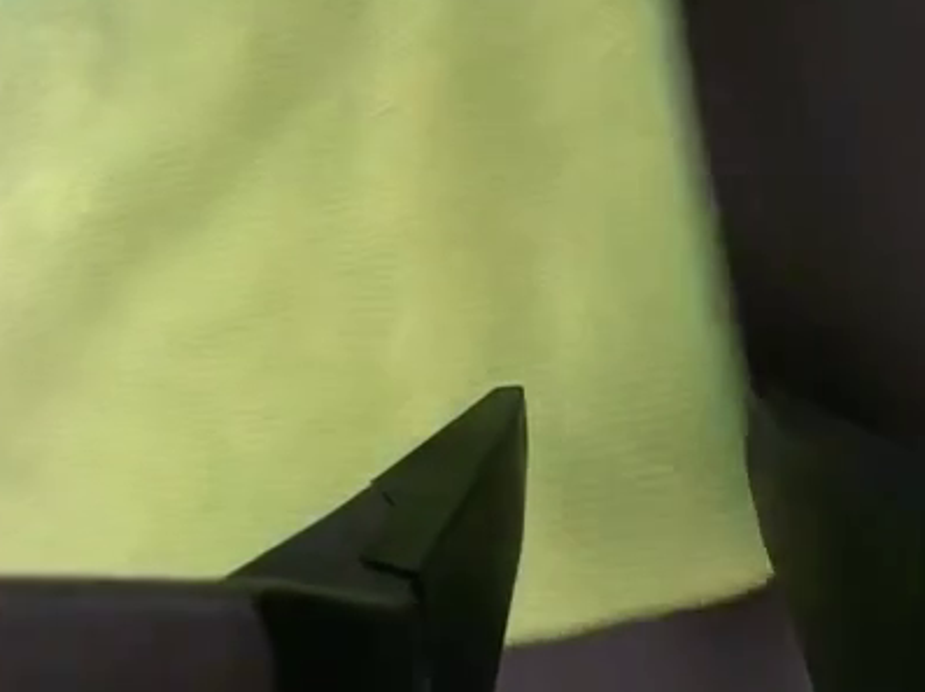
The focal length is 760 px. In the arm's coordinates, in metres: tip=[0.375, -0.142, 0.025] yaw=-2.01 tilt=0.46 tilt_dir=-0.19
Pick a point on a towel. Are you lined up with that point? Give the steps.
Towel: pixel (262, 252)
Spot straight below the gripper: (641, 426)
Error right in the image ≈ -0.075 m
Error up in the image ≈ 0.033 m
Image right, in the arm's axes = (cos(yaw), sin(yaw)) = (cos(-2.01), sin(-2.01)) = (-0.425, -0.905)
Image up, in the arm's axes = (-sin(yaw), cos(yaw)) = (0.905, -0.425)
Move = error right * image right + error up * image up = -0.075 * (-0.425, -0.905) + 0.033 * (0.905, -0.425) = (0.062, 0.054) m
Goal = tip + move = (0.375, -0.142) + (0.062, 0.054) = (0.437, -0.088) m
Distance to move = sqrt(0.062^2 + 0.054^2) = 0.082 m
Lined up (within 0.02 m)? 0.082 >= 0.02, so no
